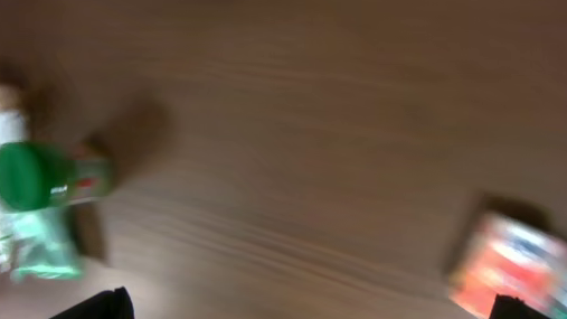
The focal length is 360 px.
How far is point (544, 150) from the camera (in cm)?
26.5
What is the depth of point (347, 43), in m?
0.304
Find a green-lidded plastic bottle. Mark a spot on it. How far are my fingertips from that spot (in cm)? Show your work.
Where the fingertips would meet: pixel (301, 314), depth ≈ 9.5 cm
Green-lidded plastic bottle: pixel (43, 178), depth ≈ 33.2 cm
Ahead = object depth − fingertip depth = 33.2 − 9.5 = 23.7 cm
Right of the fingertips ≈ -23.9 cm
Down from the fingertips ≈ -3.7 cm
Straight-line distance = √(ahead² + right² + down²) = √(23.7² + (-23.9)² + (-3.7)²) = 33.9 cm
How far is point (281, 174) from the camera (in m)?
0.335
